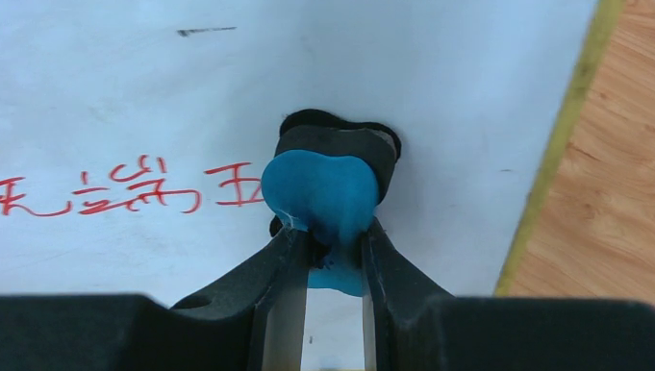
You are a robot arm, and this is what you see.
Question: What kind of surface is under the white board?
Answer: The white board is lying on a wood-grain surface.

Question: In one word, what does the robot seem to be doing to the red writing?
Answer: Erasing

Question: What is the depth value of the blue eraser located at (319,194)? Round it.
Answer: Around 12 cm

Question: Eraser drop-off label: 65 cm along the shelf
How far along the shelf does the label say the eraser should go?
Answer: The label says the eraser should go 65 cm along the shelf.

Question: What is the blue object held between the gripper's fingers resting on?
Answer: The white board

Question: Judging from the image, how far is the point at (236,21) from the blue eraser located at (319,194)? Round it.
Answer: Around 5 cm

